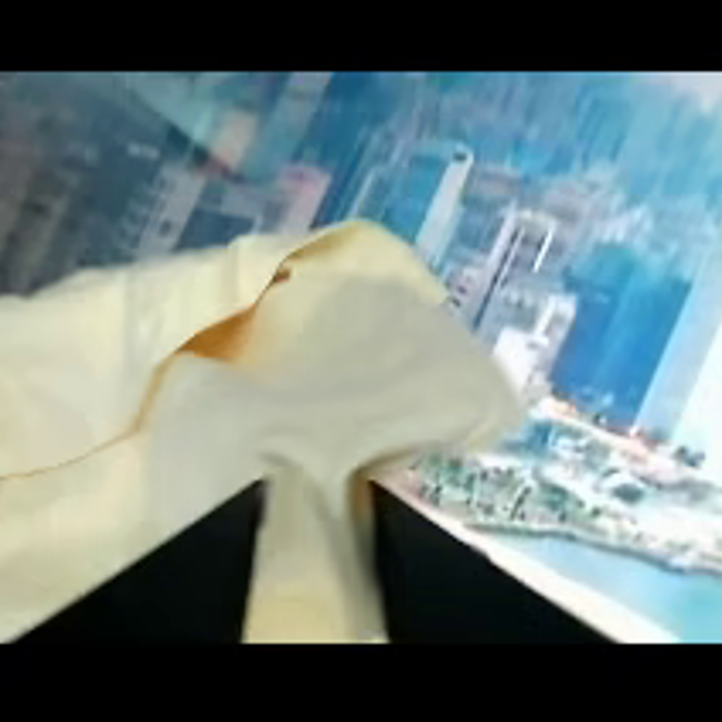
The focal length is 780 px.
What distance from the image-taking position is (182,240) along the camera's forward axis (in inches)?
20.47

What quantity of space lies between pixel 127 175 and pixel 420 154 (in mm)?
226

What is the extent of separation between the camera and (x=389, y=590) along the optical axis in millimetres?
175

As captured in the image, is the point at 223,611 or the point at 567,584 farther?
the point at 567,584

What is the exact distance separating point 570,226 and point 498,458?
0.126m

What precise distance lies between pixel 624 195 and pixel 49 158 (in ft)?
1.401

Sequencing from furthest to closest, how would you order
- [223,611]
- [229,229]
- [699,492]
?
[229,229] → [699,492] → [223,611]

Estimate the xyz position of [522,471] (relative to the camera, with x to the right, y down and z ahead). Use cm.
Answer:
(7.7, 5.3, 37.5)

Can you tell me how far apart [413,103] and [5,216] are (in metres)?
0.339

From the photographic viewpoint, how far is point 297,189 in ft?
1.614

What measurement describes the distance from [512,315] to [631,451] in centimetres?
9.1

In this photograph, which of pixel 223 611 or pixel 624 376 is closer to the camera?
pixel 223 611

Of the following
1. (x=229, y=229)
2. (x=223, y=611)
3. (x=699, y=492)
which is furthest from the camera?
(x=229, y=229)

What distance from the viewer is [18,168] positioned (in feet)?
2.013

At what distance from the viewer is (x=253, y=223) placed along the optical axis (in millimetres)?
497

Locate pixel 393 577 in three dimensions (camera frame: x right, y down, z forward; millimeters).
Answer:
(7, 48, 172)

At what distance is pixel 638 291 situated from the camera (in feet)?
1.262

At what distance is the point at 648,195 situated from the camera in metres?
0.403

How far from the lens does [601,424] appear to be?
369 mm

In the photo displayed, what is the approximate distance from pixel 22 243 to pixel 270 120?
0.728ft

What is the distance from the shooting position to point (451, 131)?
0.460 m

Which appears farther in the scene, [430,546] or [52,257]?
[52,257]

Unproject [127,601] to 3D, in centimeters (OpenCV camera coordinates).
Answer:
(-3.8, 3.9, 12.4)
